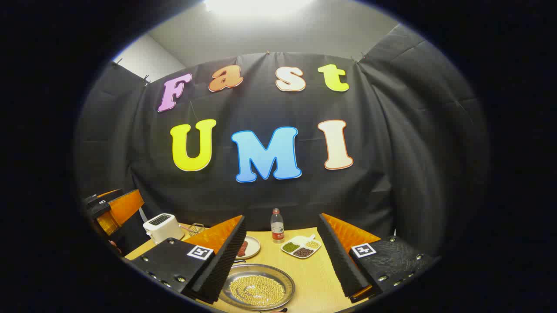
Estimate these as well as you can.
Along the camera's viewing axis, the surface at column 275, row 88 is 0.72 m out.
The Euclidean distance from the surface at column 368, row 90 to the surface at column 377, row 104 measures 0.13 m.
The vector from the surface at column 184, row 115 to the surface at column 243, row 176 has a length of 0.58 m.
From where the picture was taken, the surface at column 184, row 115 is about 0.69 m away.
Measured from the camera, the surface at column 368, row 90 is 0.69 m away.
